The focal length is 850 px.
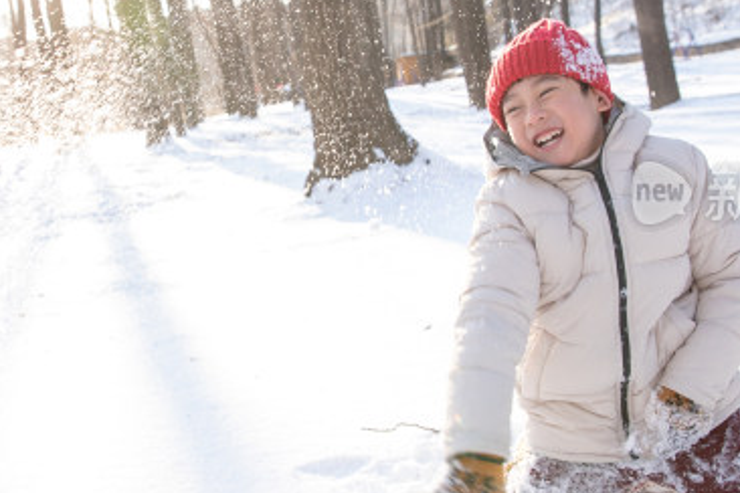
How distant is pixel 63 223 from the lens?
6.96 m

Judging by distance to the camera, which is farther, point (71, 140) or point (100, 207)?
point (71, 140)

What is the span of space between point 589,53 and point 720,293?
0.64 metres

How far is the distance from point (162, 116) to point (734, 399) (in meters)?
11.1

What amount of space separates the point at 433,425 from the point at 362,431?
0.22m

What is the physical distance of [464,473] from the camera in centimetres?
175

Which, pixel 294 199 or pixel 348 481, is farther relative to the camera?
pixel 294 199

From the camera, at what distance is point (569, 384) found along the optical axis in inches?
80.0

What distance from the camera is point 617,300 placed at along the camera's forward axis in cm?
199

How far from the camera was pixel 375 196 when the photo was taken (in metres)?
6.01

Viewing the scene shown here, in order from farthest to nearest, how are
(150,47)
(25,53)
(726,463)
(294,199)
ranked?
1. (25,53)
2. (150,47)
3. (294,199)
4. (726,463)

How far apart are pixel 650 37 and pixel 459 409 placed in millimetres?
9459

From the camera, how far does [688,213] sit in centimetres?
205

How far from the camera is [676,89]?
10619 mm

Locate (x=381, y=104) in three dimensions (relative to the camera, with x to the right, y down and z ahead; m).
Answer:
(0.07, -1.08, 6.39)

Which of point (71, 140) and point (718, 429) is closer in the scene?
point (718, 429)

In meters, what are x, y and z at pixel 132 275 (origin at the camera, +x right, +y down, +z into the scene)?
(-1.41, 0.17, 4.91)

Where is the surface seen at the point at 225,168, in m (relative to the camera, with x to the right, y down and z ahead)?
(-1.58, -0.85, 9.03)

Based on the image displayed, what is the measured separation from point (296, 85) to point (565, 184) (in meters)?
19.3

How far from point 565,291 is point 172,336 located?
2243 mm

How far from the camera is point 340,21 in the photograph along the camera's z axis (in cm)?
621

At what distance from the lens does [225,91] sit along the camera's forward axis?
19.1 m

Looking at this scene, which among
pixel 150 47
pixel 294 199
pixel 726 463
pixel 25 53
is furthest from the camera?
pixel 25 53
